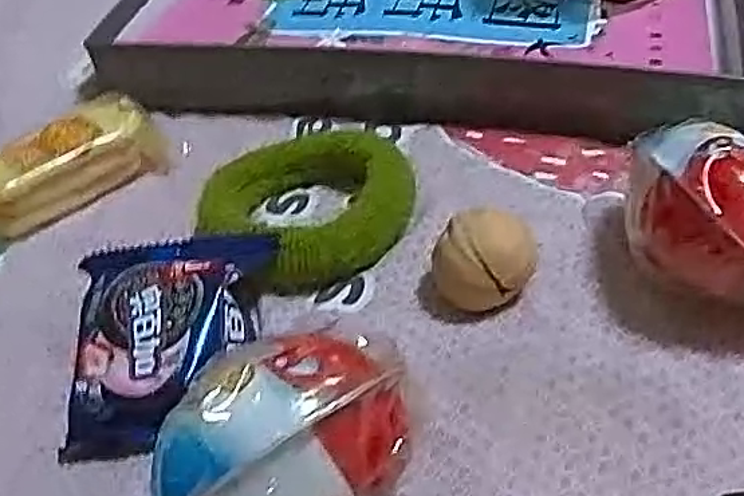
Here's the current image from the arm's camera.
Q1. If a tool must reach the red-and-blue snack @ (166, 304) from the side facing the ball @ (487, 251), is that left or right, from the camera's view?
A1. right

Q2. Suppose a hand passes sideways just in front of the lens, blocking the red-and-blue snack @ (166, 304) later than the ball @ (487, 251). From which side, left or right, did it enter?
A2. right

